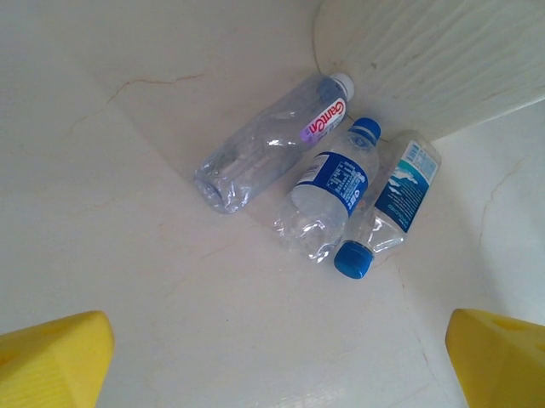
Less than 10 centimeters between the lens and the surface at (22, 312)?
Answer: No.
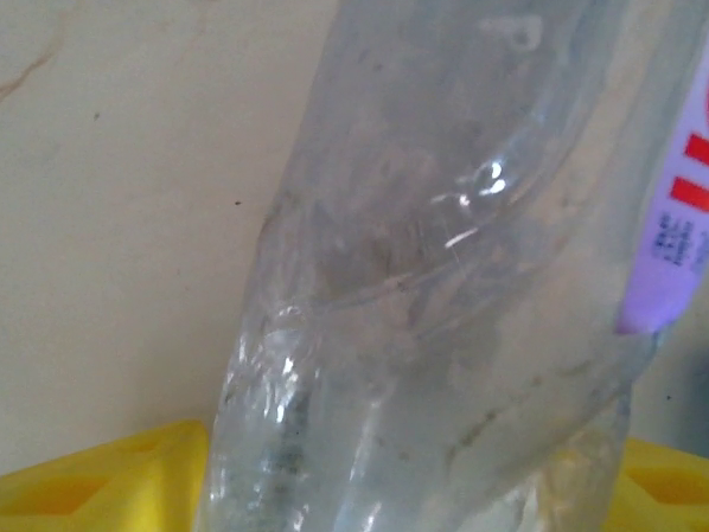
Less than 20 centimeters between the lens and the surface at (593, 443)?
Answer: Yes.
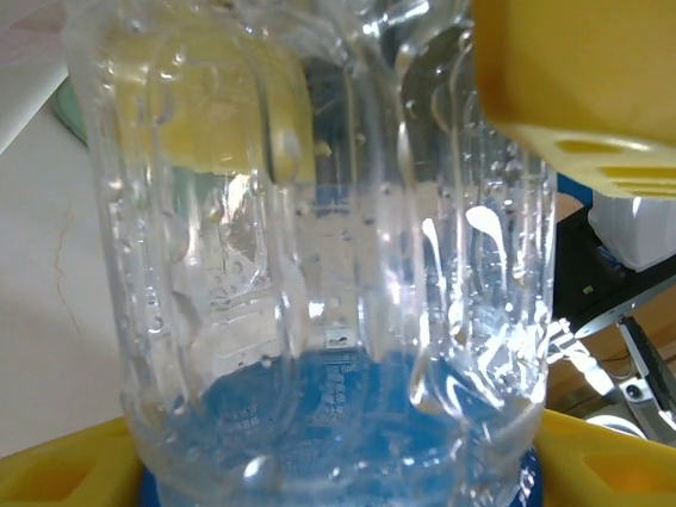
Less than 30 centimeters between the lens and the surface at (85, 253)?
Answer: No.
